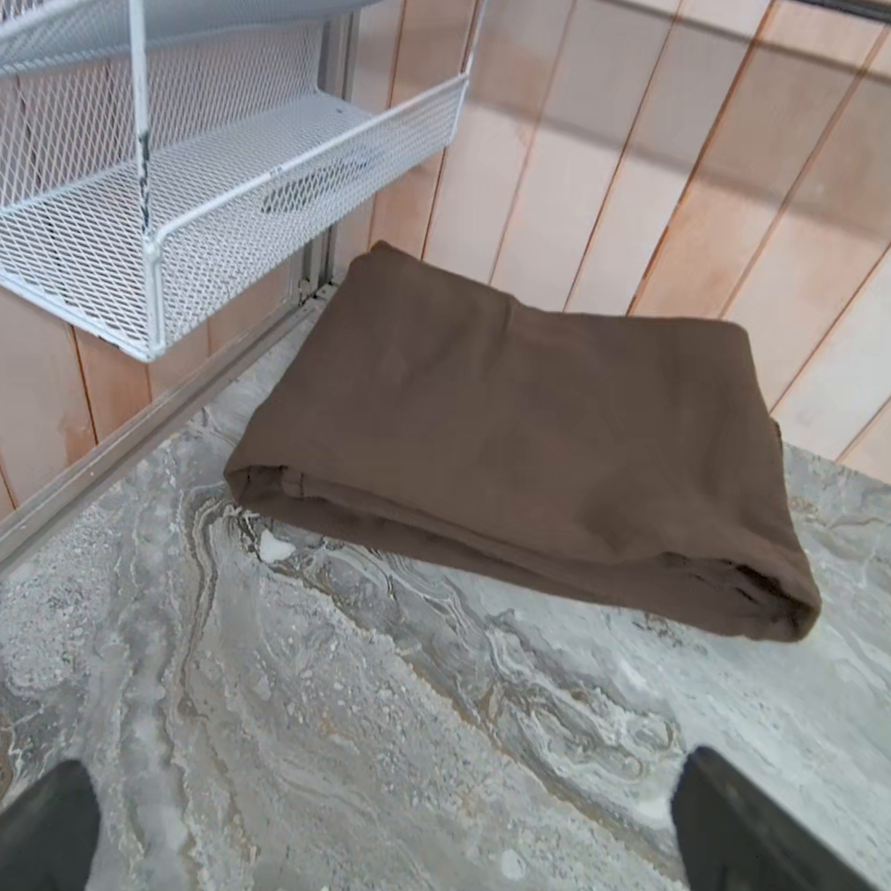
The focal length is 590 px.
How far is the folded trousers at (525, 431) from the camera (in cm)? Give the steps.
True span ≈ 33.0 cm
Edge pixels: (281, 374), (786, 493)
Span in the image = √((786 − 281)² + (493 − 374)²) = 519 px
Distance = focal length × true span ÷ span in the image = 590 × 33.0 ÷ 519 = 37.5 cm
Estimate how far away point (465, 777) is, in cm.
26.3
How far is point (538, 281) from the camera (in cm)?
52.1
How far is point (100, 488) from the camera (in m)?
0.342
